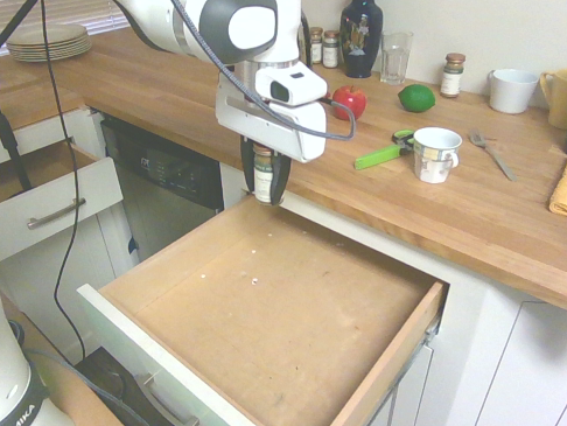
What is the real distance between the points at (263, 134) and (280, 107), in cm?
6.9
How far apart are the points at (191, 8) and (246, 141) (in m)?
0.24
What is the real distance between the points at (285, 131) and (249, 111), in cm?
7.6
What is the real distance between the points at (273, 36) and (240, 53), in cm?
5.2
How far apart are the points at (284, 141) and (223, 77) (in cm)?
15.7
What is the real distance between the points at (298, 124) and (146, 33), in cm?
21.7
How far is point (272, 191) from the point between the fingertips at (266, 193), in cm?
3.2
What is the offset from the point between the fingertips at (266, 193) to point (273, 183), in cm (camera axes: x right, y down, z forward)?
1.2, -1.5, -3.9
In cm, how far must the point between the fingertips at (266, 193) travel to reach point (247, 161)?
5.8
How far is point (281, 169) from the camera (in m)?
0.66
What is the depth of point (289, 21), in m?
0.56
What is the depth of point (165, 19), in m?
0.52
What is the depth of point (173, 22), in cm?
50.7
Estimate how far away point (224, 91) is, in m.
0.68
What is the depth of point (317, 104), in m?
0.59
